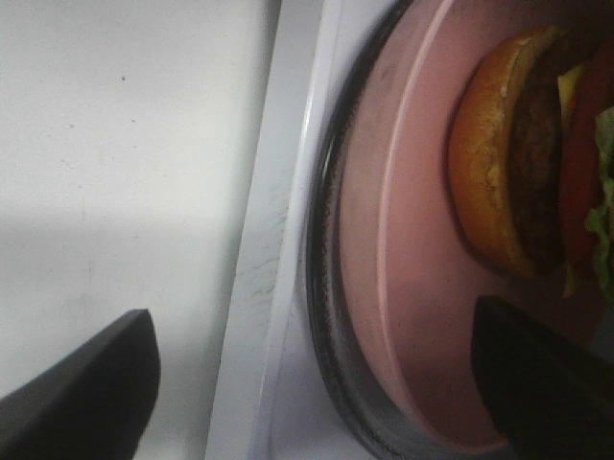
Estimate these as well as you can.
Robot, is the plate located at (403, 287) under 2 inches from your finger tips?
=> No
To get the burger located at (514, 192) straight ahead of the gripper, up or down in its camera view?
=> up
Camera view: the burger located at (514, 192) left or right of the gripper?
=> right
